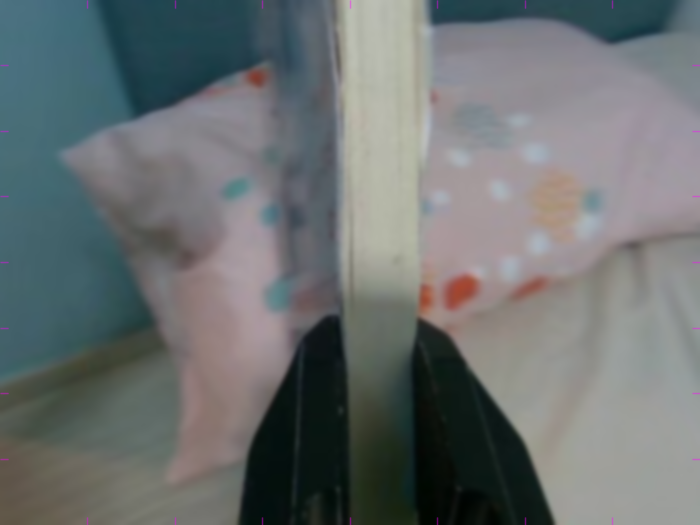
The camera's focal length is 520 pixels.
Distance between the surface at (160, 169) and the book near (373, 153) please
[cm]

They're about 41.2 centimeters apart.

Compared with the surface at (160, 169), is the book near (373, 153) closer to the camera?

Yes

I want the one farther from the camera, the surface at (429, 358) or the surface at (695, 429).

Probably the surface at (695, 429).

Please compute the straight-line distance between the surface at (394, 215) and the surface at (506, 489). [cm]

Best guess: 4.2 centimeters.

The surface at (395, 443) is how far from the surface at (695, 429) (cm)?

That's roughly 43.8 centimeters.

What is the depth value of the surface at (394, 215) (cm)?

I'd say 8.3 centimeters.

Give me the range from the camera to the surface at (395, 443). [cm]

Maybe 8.4 centimeters.

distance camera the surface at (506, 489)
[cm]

About 6.6 centimeters from the camera.

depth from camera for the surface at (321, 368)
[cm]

Maybe 7.9 centimeters.

